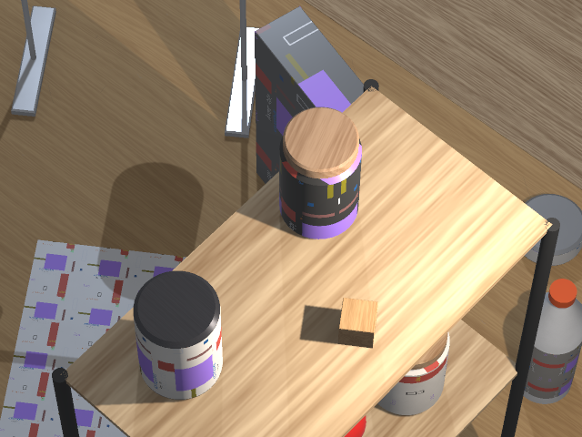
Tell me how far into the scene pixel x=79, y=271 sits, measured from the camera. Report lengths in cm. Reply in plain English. It's about 280 cm away.
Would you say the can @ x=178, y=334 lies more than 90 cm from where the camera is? yes
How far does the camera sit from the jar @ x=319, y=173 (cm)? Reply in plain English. It's 203 cm away.
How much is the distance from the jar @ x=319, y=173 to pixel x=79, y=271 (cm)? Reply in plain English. They're about 83 cm apart.
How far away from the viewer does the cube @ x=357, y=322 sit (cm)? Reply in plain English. Around 205 cm.
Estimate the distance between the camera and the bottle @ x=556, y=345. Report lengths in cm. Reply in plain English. Somewhere near 259 cm.
